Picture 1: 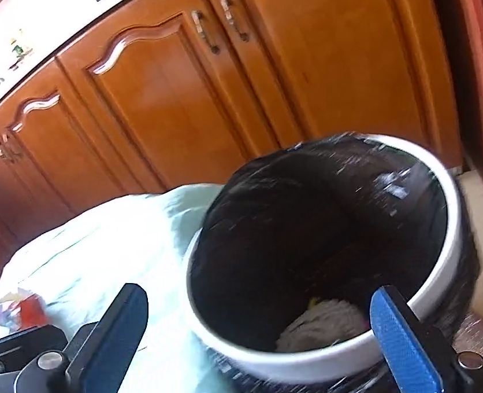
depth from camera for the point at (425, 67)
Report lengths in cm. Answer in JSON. {"estimate_cm": 67}
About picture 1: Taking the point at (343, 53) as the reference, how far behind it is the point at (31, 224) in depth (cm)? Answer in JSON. {"estimate_cm": 65}
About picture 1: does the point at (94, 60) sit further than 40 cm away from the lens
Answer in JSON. {"estimate": true}
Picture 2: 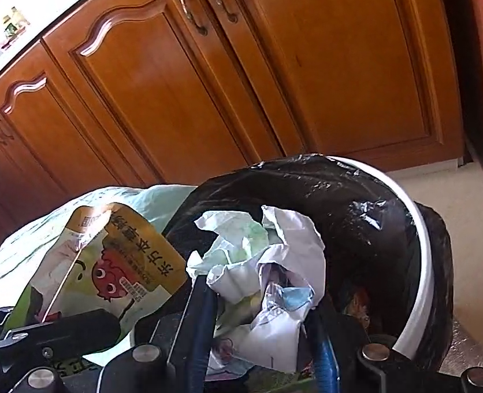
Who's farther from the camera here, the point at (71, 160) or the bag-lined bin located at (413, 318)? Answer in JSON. {"estimate": "point at (71, 160)"}
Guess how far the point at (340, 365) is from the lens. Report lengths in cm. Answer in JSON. {"estimate_cm": 7}
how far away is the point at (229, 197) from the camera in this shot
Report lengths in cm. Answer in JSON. {"estimate_cm": 28}
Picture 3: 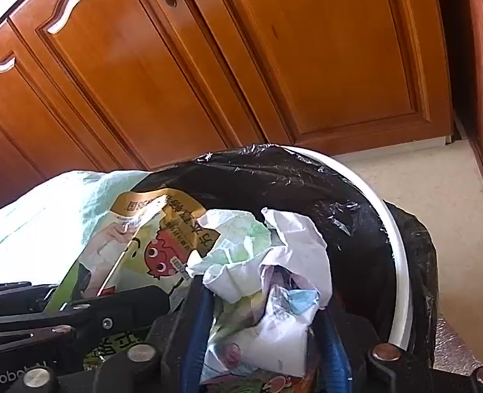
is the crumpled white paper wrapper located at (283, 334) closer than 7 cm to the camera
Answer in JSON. {"estimate": false}
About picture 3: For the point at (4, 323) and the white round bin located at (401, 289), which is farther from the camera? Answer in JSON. {"estimate": "white round bin located at (401, 289)"}
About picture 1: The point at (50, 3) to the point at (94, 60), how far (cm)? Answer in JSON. {"estimate_cm": 50}
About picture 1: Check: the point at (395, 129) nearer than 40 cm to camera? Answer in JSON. {"estimate": false}
